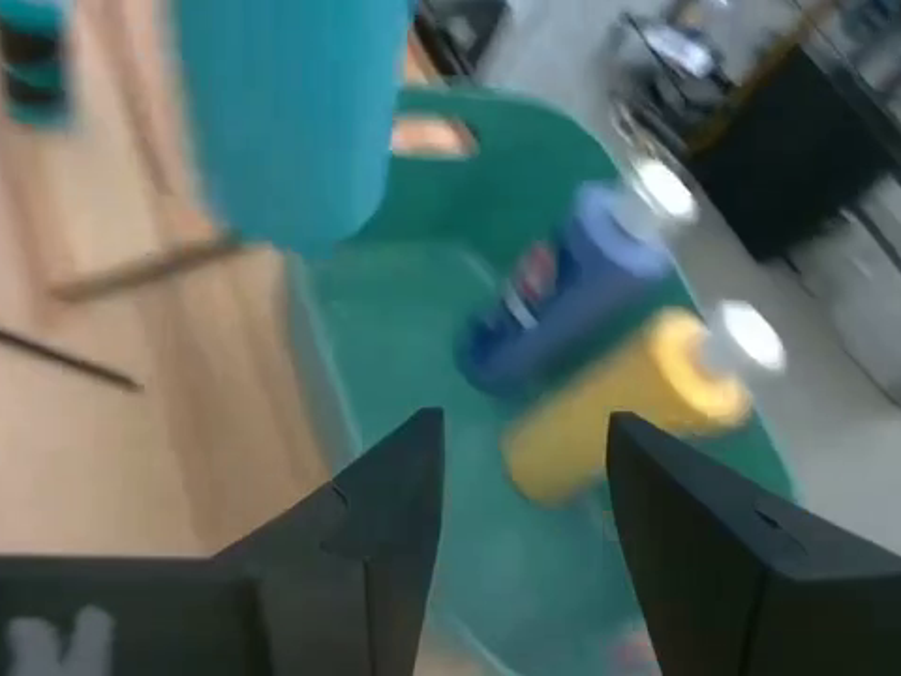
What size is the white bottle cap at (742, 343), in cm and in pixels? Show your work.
Actual span ≈ 3.1 cm
Edges: (742, 301), (742, 376)
Span in pixels = 376 - 301 = 75 px
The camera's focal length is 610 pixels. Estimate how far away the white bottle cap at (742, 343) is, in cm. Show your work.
Distance from the camera = focal length · actual span / span in pixels = 610 · 3.1 / 75 = 25.2 cm
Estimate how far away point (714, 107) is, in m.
2.247
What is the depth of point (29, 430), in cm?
25.5
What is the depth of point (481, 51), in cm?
57.7
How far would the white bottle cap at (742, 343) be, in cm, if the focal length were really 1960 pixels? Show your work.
Distance from the camera = focal length · actual span / span in pixels = 1960 · 3.1 / 75 = 81.0 cm
